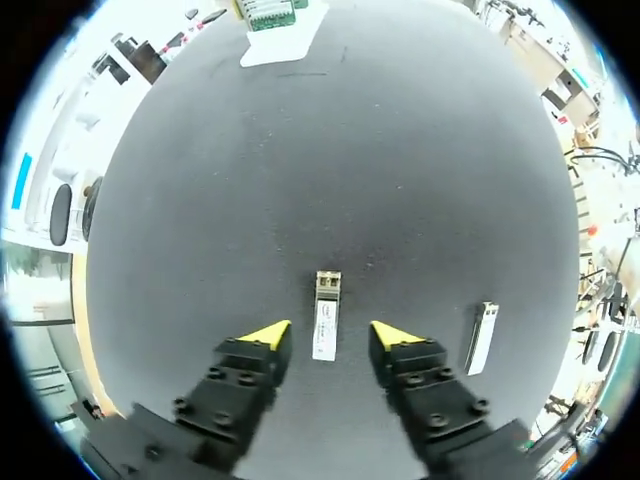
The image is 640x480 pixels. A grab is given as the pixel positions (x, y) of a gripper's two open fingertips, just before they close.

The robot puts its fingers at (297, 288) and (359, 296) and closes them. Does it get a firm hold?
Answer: Yes

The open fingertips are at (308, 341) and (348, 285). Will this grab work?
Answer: No

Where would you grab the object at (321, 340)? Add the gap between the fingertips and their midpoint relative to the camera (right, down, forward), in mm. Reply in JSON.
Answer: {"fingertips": [[274, 339], [380, 286]], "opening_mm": 76, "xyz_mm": [-2, 43, 123]}

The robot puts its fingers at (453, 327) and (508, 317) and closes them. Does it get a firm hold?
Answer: Yes

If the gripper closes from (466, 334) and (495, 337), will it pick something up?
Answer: Yes

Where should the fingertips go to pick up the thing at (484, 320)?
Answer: [[463, 341], [496, 337]]

